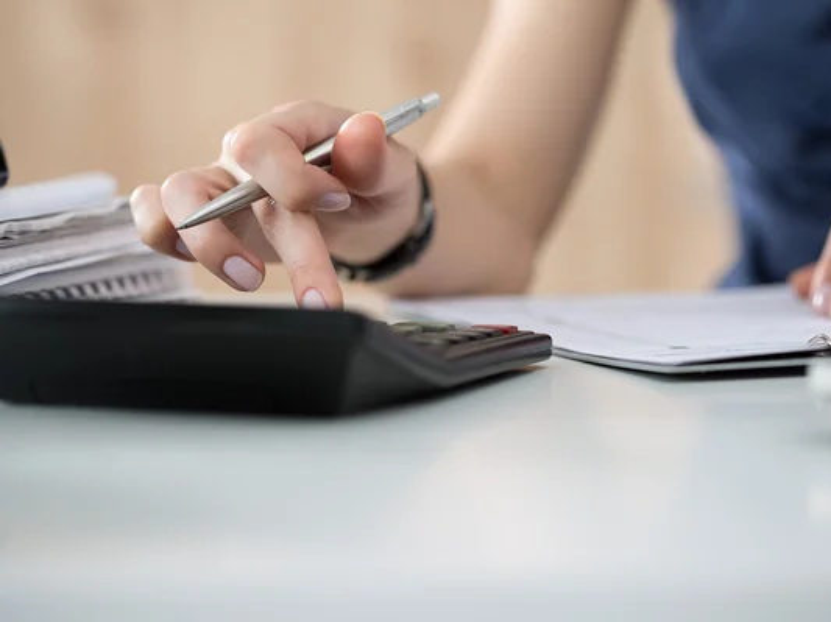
Camera-wise, the silver pen or the black bracelet seen at (399,250), which is closer?

The silver pen

